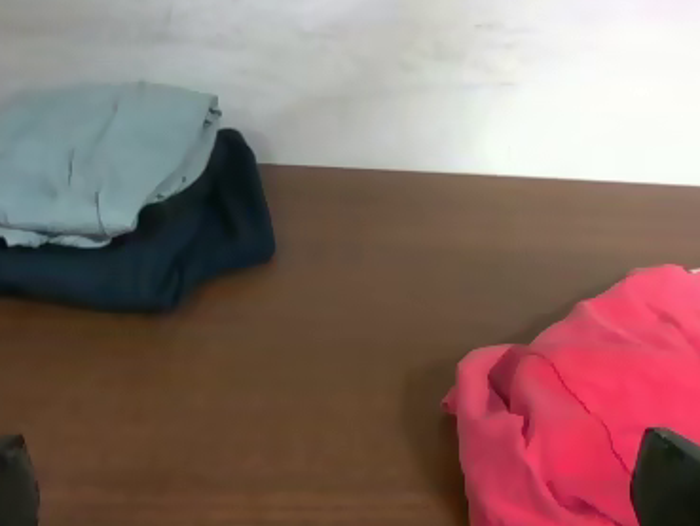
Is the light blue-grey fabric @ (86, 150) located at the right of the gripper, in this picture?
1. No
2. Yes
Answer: 1
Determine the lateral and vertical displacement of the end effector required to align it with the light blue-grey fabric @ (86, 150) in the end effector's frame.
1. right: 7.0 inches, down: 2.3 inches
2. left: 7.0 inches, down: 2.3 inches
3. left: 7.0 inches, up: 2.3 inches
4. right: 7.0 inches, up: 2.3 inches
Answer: 2
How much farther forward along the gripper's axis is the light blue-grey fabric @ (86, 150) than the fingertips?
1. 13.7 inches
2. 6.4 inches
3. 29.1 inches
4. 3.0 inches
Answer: 1
